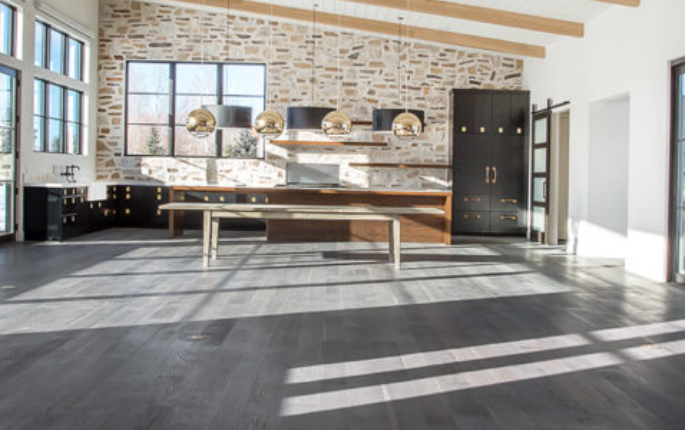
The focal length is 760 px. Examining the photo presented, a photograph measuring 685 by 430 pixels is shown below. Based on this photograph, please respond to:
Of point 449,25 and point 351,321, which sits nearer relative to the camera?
point 351,321

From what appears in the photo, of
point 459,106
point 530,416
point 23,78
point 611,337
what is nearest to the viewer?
point 530,416

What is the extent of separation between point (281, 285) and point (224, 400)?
3.18m

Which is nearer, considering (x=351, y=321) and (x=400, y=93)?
(x=351, y=321)

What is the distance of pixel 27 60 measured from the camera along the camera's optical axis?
970cm

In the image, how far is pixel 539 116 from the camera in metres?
11.6

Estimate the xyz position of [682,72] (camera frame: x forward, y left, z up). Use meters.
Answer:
(6.87, -3.12, 1.32)

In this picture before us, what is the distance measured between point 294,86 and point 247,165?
1.51 m

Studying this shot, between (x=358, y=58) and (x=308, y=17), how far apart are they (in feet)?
3.84

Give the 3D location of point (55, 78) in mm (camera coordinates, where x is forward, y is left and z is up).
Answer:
(10714, 4086, 1961)

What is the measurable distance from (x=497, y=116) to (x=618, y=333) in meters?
7.82

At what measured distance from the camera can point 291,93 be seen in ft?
40.8

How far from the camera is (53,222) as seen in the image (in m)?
9.93

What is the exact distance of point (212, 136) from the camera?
12380 mm

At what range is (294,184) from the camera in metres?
12.1

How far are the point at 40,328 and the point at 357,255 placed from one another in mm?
4624

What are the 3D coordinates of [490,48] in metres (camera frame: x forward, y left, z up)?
(11.56, -2.29, 2.59)

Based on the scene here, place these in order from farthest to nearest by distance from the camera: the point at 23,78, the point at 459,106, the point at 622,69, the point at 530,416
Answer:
1. the point at 459,106
2. the point at 23,78
3. the point at 622,69
4. the point at 530,416

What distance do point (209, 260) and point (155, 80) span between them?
543cm

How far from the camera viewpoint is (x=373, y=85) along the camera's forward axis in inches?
488

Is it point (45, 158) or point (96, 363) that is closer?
point (96, 363)

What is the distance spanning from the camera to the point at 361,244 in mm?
10176

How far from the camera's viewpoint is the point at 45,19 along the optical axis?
10344mm
